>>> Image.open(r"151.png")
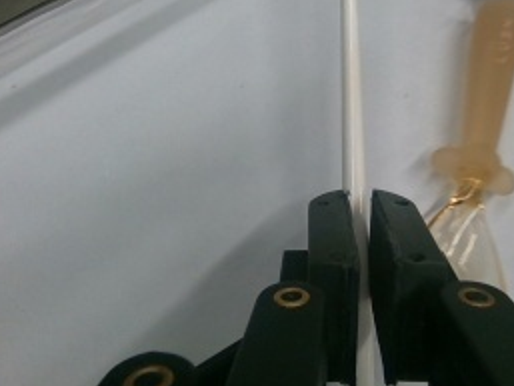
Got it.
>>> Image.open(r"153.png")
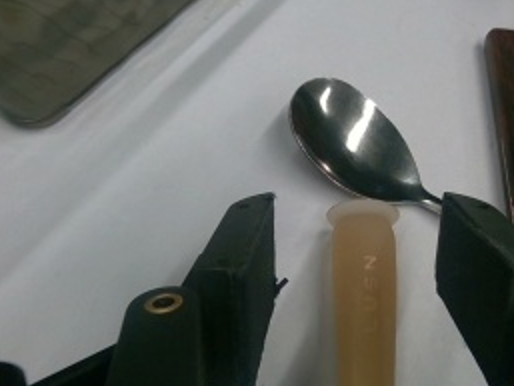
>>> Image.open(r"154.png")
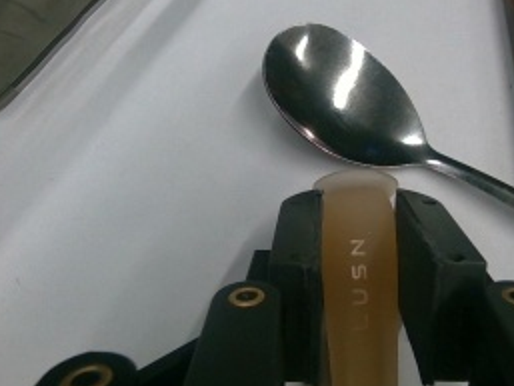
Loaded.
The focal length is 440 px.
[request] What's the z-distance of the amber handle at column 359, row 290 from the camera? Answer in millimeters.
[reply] 78 mm
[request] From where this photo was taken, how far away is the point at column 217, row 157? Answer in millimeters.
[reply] 127 mm
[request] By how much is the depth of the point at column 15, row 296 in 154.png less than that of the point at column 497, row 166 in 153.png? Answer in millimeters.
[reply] 31 mm
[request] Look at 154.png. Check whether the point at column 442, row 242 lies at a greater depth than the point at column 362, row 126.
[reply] nope
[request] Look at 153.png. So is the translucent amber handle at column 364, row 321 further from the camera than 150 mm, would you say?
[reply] nope
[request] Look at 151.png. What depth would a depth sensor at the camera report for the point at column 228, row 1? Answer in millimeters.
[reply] 164 mm
